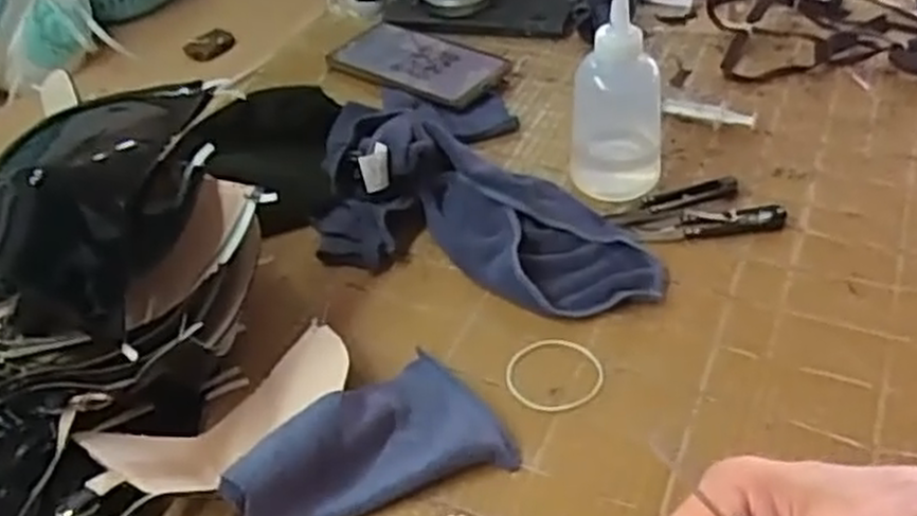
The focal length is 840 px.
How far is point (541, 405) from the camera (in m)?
0.494
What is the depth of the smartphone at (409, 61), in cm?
74.4
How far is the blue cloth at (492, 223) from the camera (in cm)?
58.0
